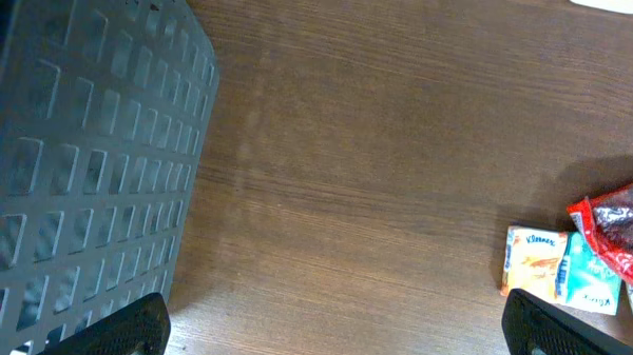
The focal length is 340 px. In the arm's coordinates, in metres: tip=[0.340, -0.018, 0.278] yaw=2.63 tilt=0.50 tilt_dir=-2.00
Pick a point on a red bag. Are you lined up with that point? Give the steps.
Red bag: at (625, 220)
Where the gripper would land: (350, 232)
Gap right in the picture ≈ 0.265 m
Gap up in the picture ≈ 0.016 m
Picture right, in the arm's axes = (cos(yaw), sin(yaw)) = (cos(2.63), sin(2.63)) = (-0.872, 0.490)
Picture up, in the arm's axes = (-sin(yaw), cos(yaw)) = (-0.490, -0.872)
Move = gap right * picture right + gap up * picture up = 0.265 * (-0.872, 0.490) + 0.016 * (-0.490, -0.872) = (-0.239, 0.116) m
Goal = tip + move = (0.340, -0.018) + (-0.239, 0.116) = (0.101, 0.098) m
Distance to move = sqrt((-0.239)^2 + 0.116^2) = 0.266 m
Lined up (within 0.02 m)? 0.266 >= 0.02, so no
